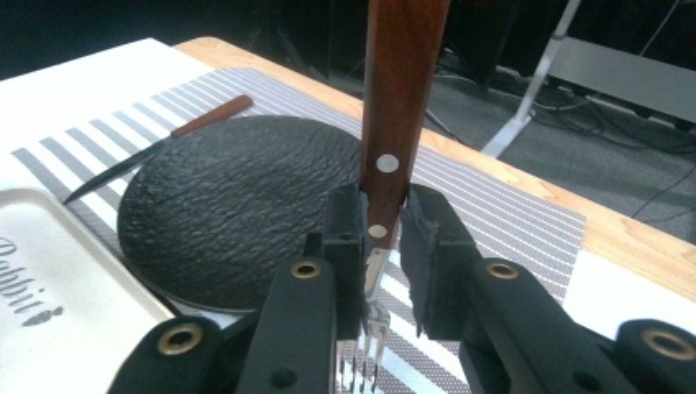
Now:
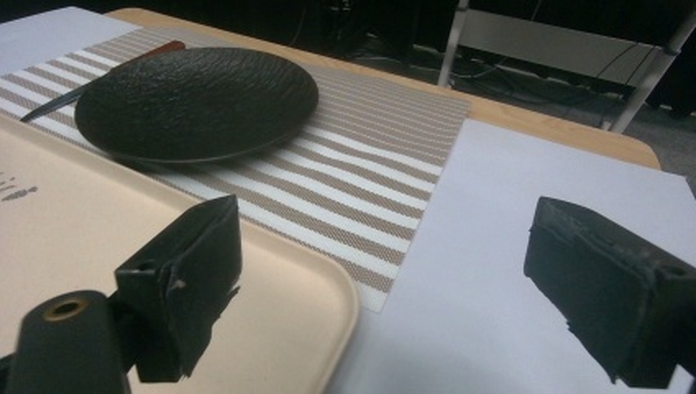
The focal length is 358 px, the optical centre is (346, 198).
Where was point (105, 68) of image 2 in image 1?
[168, 126]
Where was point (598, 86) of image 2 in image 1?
out of view
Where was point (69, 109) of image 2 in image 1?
[120, 184]
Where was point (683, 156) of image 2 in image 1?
out of view
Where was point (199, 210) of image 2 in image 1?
on the gripper
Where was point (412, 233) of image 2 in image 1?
out of view
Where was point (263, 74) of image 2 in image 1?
[334, 159]
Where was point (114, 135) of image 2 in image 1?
[154, 245]
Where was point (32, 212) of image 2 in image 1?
[48, 349]
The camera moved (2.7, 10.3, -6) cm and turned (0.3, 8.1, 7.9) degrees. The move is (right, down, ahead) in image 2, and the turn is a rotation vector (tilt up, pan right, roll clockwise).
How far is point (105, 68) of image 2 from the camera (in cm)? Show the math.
Same point in image 1: (168, 126)
Lens distortion: small
Without the rotation = (168, 126) rotated by (-0.3, -8.1, -7.9) degrees = (91, 153)
Disparity in y = 153 − 68 = 85 px
Pixels from centre = 153 − 198 = -45 px
Depth = (focal length × move down − pixels from centre × move ahead) ÷ disparity = (358 × 10.3 − (-45) × (-6)) ÷ 85 = (3687.4 − 270) ÷ 85 = 3417.4 ÷ 85 = 40.2 cm
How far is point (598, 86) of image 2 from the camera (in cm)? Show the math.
Same point in image 1: out of view, so can't triangulate
Depth ≈ 176.1 cm
